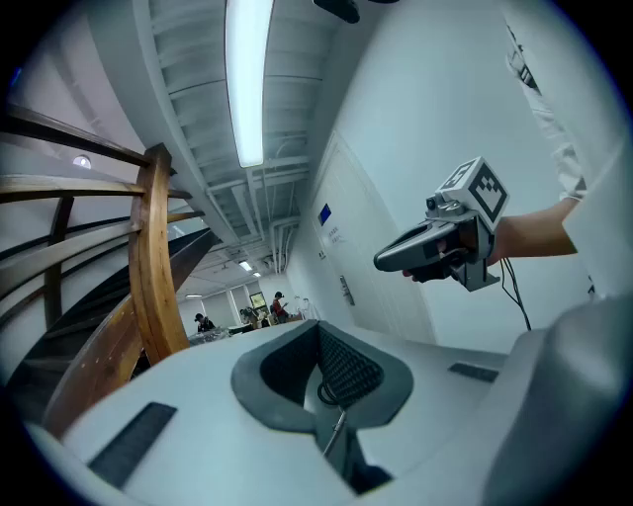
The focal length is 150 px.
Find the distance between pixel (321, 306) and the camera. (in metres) 2.88 meters.
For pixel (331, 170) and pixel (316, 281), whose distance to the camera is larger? Pixel (316, 281).
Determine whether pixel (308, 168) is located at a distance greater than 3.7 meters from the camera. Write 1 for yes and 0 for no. 0
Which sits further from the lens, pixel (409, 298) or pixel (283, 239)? Pixel (283, 239).
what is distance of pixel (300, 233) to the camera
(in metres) 2.68 meters.
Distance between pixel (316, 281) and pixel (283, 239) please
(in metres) 1.14 meters.
